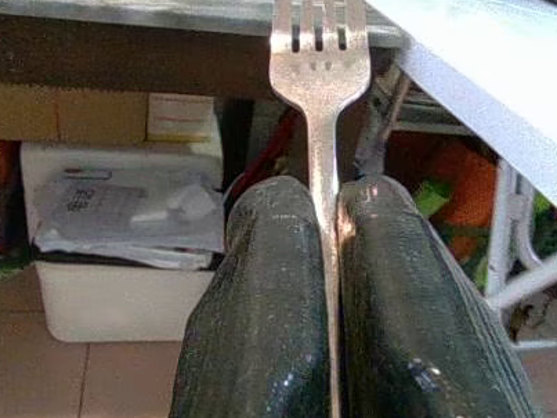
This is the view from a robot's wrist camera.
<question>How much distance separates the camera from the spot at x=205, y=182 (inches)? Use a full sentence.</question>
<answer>Measured from the camera, the spot at x=205, y=182 is 43.6 in away.</answer>
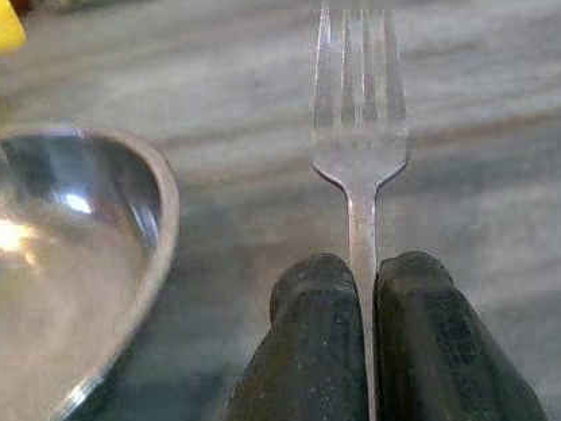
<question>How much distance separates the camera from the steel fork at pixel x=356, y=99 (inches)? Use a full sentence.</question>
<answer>Measured from the camera, the steel fork at pixel x=356, y=99 is 6.0 in away.</answer>
